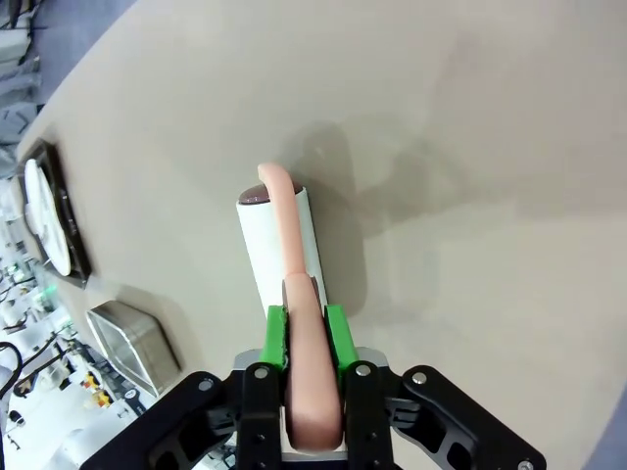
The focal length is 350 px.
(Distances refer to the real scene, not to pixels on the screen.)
(1) Measure the spot at column 11, row 258 to the spot at column 369, row 75, straight line.
Solution: 4224 mm
(2) Measure the spot at column 438, row 235 to the spot at column 372, row 124, straight line.
Solution: 74 mm
(3) Measure the spot at column 135, row 68 to the spot at column 38, row 111, straight line.
Solution: 1477 mm
(4) Less than 100 mm between the lens and the spot at column 369, row 75? Answer yes or no.
Solution: No
(5) Looking at this photo, what's the depth of the spot at column 11, row 258?
Solution: 2817 mm
(6) How far off is the spot at column 135, row 68 from whoever took this picture?
Solution: 287 mm
